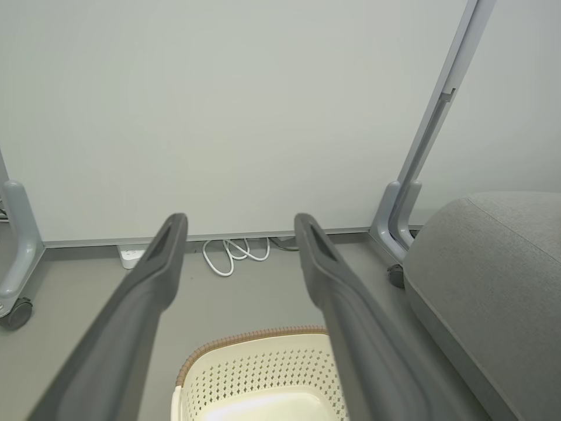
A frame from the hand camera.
Please report the distance between the lens and the spot at pixel <110, 266>. 27.6 inches
What's the distance to the spot at pixel <183, 337> from the camera position? 23.1 inches
For this image, determine the depth of the spot at pixel <53, 269>. 25.8 inches
How much farther into the scene does the spot at pixel <302, 341> lie than the spot at pixel <112, 319>? 16.6 inches
Distance from the spot at pixel <53, 269> to the spot at pixel <112, 319>? 31.7 inches
Work out how far the spot at pixel <402, 197> is from the camera's viewpoint. 35.5 inches
How far away does the spot at pixel <417, 157> sit from the point where this was shot? 32.8 inches
